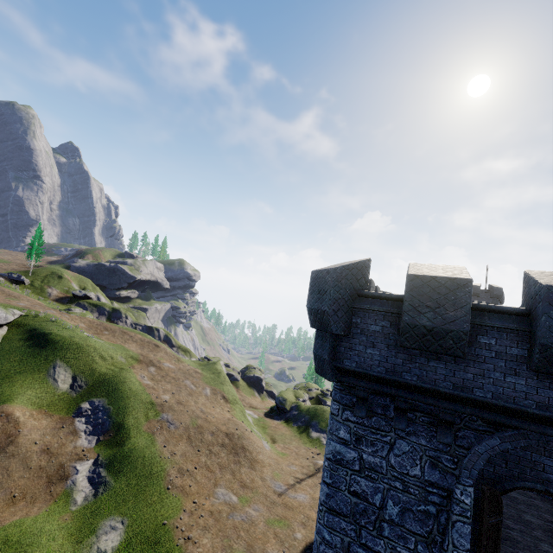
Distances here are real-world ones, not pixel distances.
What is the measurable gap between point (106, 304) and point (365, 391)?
59993 millimetres

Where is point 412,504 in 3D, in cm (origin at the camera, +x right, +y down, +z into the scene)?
(340, 568, 690)

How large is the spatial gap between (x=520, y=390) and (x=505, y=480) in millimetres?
3012

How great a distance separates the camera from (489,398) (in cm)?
616

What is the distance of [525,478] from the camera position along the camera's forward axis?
694cm

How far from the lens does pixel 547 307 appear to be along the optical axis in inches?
221

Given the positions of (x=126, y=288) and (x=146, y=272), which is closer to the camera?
(x=126, y=288)

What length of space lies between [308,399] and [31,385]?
1599 inches

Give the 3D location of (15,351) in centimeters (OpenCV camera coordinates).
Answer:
(-2873, 821, 3039)

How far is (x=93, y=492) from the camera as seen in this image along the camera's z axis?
2067 cm

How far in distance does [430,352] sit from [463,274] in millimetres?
2016

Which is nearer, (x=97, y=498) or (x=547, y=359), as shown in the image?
(x=547, y=359)

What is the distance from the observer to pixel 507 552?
27.1 feet

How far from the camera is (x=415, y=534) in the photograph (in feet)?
22.3

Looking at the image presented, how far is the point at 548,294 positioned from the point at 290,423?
137 ft

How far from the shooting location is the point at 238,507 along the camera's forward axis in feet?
69.9

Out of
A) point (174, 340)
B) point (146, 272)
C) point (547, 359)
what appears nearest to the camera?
point (547, 359)

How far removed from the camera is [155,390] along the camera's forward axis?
32.3 metres

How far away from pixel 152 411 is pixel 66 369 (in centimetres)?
1117

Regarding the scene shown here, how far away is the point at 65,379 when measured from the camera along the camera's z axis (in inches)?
1180

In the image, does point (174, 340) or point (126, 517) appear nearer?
point (126, 517)

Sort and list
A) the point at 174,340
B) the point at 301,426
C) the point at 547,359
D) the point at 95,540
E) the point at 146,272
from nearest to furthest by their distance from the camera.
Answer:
1. the point at 547,359
2. the point at 95,540
3. the point at 301,426
4. the point at 174,340
5. the point at 146,272

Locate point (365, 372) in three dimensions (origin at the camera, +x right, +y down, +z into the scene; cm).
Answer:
(235, 255, 733)
